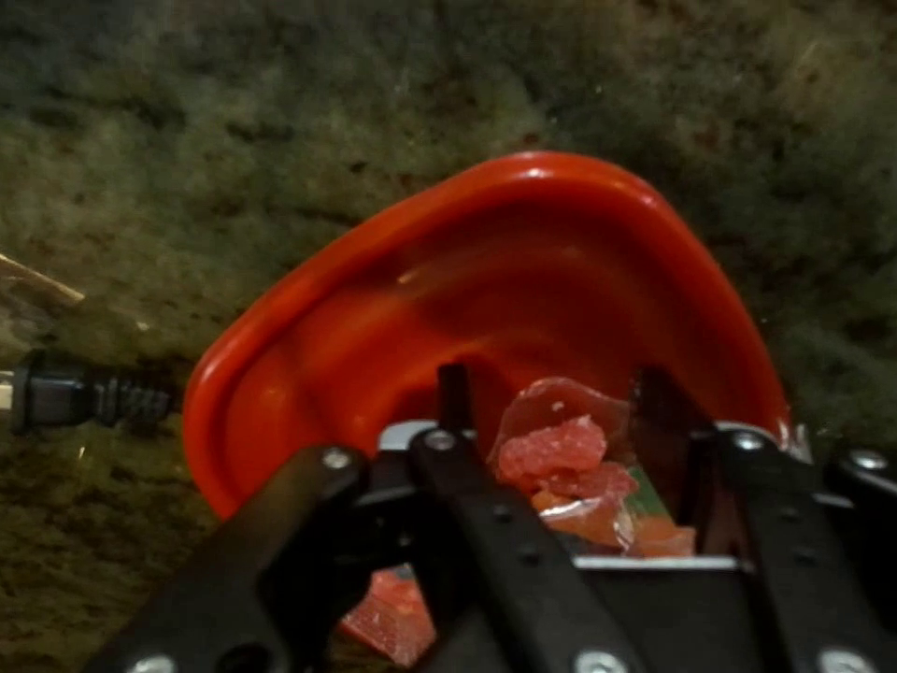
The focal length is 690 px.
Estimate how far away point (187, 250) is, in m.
0.179
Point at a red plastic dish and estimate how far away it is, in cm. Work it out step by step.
Position in the image: (533, 274)
Opposite edges: (200, 361), (727, 281)
Apparent size = sqrt((727 - 200)**2 + (361 - 281)**2) = 533 px
True size ~ 13.5 cm
Depth = focal length * true size / apparent size = 690 * 13.5 / 533 = 17.5 cm
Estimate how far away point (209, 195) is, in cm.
17.2
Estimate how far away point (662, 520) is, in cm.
19.7
